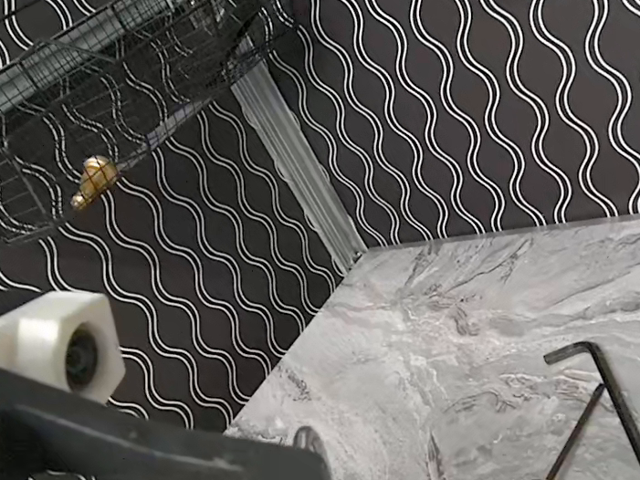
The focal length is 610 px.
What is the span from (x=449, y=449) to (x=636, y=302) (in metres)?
0.193

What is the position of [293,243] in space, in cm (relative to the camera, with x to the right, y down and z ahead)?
(-3.6, 0.9, 86.8)

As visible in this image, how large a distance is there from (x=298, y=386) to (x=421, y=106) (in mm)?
334

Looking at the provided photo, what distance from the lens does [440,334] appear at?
60.3 cm

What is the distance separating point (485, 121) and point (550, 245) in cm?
14.9

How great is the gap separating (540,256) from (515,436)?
0.225m

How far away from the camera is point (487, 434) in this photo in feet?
1.515

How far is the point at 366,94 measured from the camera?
2.506ft

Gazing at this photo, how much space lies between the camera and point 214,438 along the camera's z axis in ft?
0.402

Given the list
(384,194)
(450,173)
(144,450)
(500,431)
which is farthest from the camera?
(384,194)

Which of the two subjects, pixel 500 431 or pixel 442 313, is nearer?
pixel 500 431

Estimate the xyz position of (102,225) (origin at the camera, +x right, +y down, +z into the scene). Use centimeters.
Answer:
(-23.5, -1.0, 68.9)

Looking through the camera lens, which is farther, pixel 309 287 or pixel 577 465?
pixel 309 287

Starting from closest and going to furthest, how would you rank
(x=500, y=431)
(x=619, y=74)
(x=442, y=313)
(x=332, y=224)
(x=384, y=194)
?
(x=500, y=431), (x=619, y=74), (x=442, y=313), (x=384, y=194), (x=332, y=224)

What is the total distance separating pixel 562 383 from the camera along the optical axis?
0.463 m

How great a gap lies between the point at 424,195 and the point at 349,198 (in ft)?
0.407

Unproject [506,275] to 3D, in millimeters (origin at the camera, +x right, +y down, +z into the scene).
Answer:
(194, 36, 628)

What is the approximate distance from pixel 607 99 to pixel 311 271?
44.5cm

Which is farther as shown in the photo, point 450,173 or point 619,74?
point 450,173

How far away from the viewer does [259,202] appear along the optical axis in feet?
2.755

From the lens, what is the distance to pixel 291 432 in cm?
60.4

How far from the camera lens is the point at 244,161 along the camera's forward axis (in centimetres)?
82.9

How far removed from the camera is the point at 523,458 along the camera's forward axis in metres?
0.425
